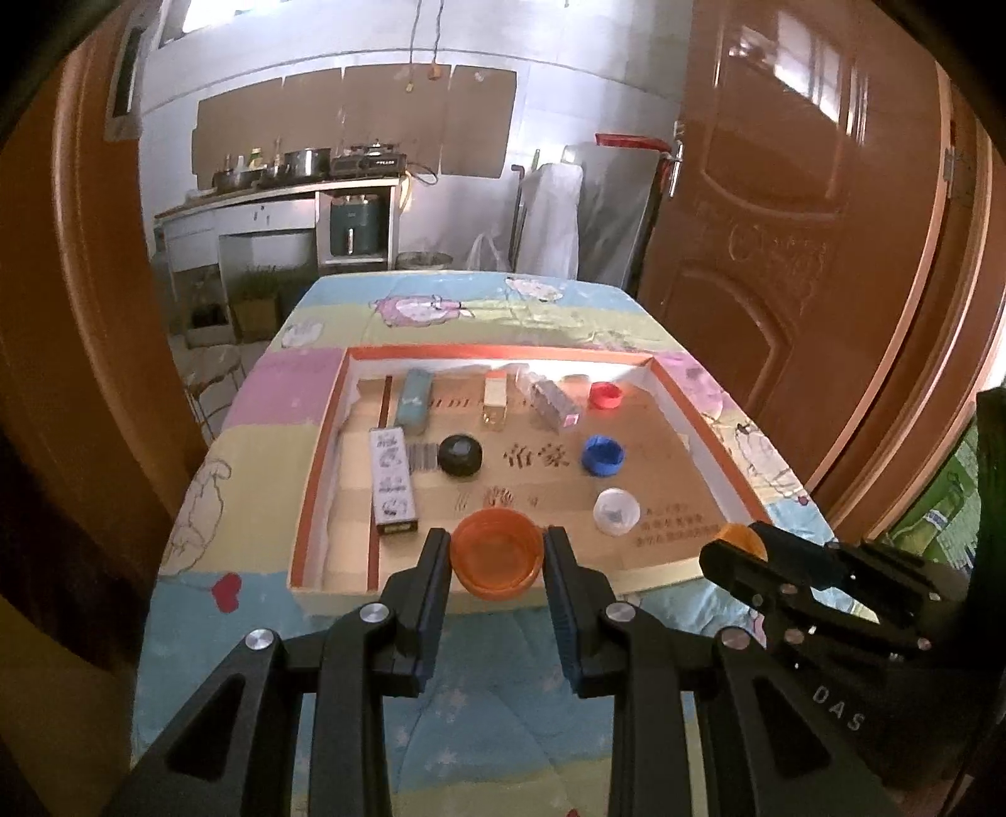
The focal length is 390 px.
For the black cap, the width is 1 inch.
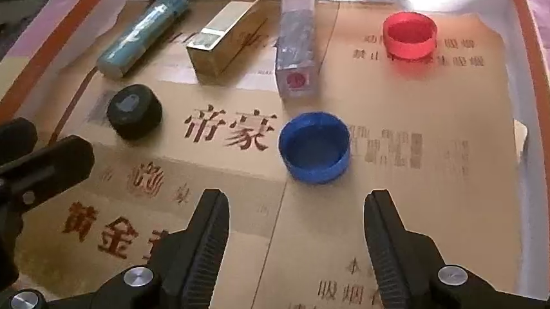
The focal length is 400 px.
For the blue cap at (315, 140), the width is 1 inch.
